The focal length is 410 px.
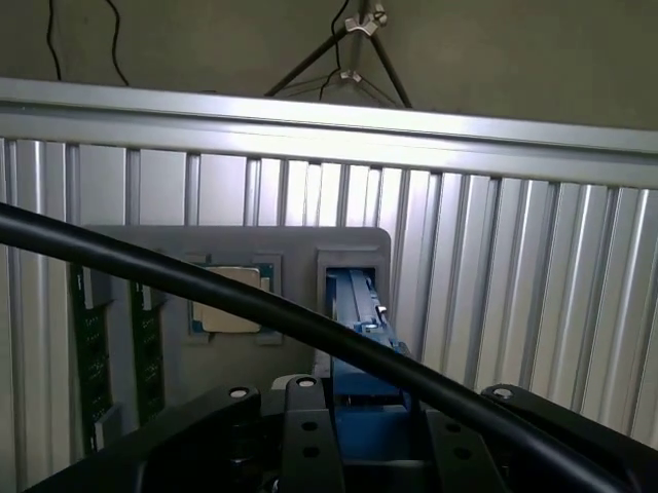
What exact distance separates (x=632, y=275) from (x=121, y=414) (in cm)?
36.7

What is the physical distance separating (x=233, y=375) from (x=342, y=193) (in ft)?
0.470

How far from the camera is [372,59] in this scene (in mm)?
1017

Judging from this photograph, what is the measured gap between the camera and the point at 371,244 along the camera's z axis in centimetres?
26.3

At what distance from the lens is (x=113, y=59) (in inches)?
42.04

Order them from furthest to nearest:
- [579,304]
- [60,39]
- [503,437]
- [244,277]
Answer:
1. [60,39]
2. [579,304]
3. [244,277]
4. [503,437]

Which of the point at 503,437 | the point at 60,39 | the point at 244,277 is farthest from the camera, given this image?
the point at 60,39

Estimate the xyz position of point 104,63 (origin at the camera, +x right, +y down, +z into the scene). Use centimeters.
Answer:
(-59.7, -50.0, 106.5)

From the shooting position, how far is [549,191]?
0.273 metres

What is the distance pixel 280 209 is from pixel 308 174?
30mm

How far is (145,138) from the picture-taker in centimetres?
26.2

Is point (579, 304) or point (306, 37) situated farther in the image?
point (306, 37)

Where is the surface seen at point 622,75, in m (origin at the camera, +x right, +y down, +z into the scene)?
(0.817, -0.488, 1.112)

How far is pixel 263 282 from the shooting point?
25.4cm

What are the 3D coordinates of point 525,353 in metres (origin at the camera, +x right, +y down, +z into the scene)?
(0.139, 0.073, 0.284)

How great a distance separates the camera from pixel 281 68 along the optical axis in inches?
42.48

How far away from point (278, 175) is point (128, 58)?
1052 mm

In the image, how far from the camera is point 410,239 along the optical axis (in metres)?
0.273

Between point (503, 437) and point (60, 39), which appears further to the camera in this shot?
point (60, 39)

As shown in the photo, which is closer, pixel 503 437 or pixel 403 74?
pixel 503 437

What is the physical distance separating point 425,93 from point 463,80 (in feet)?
0.367

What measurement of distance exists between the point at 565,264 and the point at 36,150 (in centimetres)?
36.3

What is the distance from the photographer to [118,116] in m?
0.260
